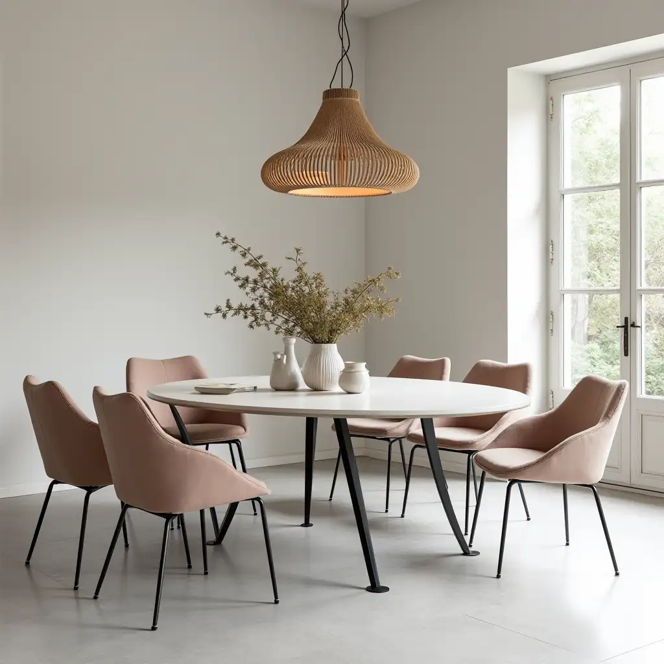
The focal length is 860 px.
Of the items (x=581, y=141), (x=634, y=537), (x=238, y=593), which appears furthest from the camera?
(x=581, y=141)

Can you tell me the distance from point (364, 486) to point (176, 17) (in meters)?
3.40

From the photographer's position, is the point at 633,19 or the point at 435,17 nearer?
the point at 633,19

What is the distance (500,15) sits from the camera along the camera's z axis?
5.77 m

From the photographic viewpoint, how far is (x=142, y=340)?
19.0 ft

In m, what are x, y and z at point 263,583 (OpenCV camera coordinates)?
(-0.29, 1.06, 3.62)

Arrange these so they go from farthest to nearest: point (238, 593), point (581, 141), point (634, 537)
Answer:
point (581, 141) → point (634, 537) → point (238, 593)

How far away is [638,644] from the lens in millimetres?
2967

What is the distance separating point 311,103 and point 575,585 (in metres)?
4.27

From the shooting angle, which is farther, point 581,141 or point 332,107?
point 581,141

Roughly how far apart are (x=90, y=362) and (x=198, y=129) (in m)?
1.79

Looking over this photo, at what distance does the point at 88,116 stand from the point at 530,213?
299 centimetres

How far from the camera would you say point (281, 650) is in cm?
291

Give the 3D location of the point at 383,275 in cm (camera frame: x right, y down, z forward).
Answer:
(24, -26, 403)

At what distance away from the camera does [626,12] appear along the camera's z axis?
16.6ft

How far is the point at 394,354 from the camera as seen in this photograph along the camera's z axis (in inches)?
261

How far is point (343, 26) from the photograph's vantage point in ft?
22.4

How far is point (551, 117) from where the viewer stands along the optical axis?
5.88 metres

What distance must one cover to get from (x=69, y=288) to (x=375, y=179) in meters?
2.44

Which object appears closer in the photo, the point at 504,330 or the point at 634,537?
the point at 634,537

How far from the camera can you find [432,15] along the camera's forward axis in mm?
6258

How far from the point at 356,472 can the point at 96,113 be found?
320cm

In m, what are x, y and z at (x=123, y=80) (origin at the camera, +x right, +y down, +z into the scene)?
(-1.37, -1.65, 5.66)
